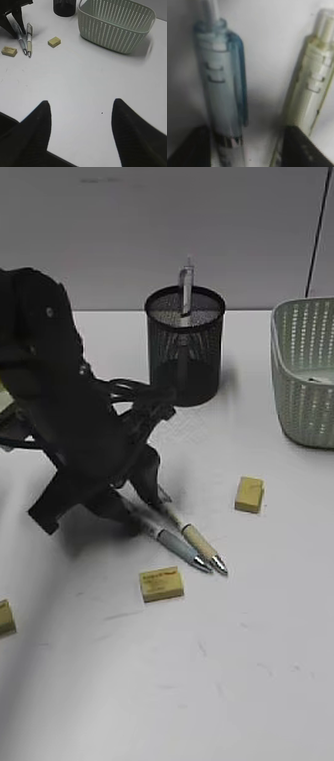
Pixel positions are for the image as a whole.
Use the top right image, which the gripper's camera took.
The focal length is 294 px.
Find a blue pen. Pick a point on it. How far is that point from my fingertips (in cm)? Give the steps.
Where the fingertips would meet: at (245, 145), depth ≈ 12.0 cm
Blue pen: at (222, 109), depth ≈ 10.0 cm
Forward = object depth - fingertip depth = 10.0 - 12.0 = -2.0 cm
Right of the fingertips ≈ -0.8 cm
Down from the fingertips ≈ -1.8 cm
Distance = √(forward² + right² + down²) = √((-2.0)² + (-0.8)² + (-1.8)²) = 2.8 cm
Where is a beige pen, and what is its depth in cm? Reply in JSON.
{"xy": [311, 80], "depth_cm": 10.7}
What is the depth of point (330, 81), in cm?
11.4
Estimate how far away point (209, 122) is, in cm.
11.2
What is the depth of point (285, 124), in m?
0.121
